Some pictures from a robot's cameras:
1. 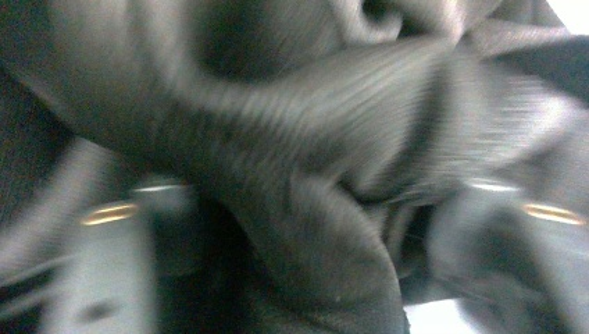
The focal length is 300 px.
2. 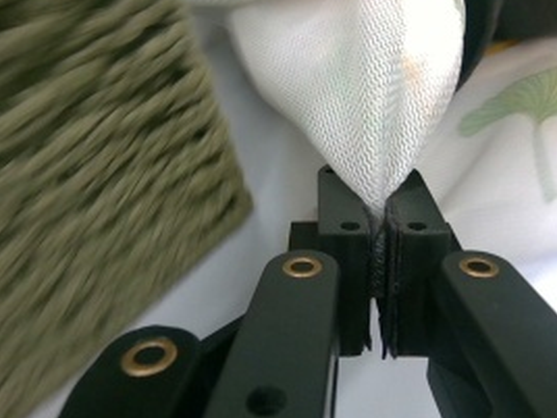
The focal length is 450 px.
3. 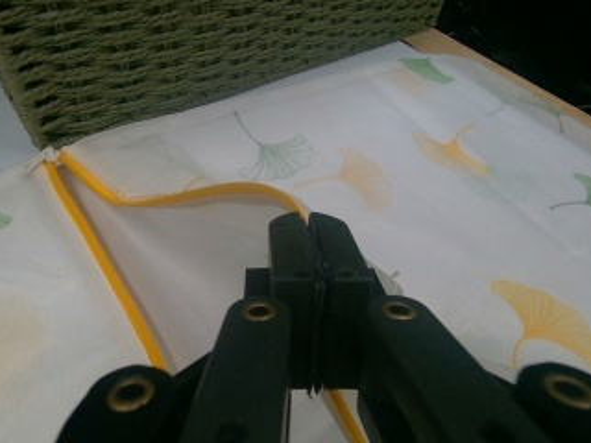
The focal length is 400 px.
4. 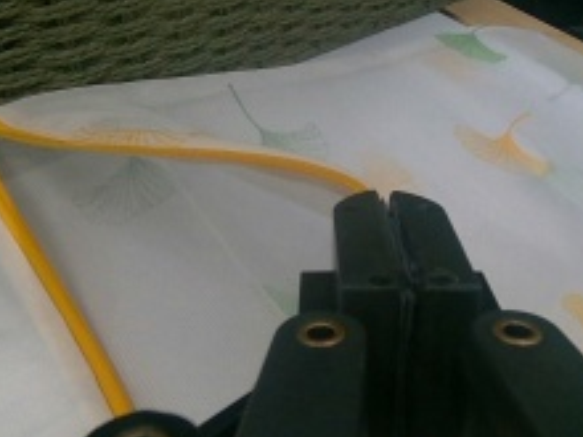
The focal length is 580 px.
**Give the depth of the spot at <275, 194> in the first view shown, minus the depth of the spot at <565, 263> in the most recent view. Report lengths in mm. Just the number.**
-182

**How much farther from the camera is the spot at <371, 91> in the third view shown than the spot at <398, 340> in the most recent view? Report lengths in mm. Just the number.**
244

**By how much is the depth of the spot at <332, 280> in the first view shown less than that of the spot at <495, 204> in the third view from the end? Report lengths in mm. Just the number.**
64

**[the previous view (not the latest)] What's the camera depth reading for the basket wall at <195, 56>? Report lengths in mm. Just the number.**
258

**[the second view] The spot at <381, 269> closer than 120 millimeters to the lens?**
Yep.

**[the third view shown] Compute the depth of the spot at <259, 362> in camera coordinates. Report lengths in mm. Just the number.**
60

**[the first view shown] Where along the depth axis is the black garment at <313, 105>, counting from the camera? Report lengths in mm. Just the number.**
70

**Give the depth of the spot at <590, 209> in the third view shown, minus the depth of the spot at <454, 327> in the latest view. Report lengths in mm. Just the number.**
195

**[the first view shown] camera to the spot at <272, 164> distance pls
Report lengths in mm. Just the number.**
72

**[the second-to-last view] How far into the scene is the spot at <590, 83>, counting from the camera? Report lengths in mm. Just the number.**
1502

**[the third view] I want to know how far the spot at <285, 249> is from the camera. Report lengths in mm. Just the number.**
91

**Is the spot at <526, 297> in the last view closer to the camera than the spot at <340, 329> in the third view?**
Nope.

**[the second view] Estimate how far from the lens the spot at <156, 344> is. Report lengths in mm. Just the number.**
66

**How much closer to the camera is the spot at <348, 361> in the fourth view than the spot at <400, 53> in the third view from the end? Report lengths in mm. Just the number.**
30

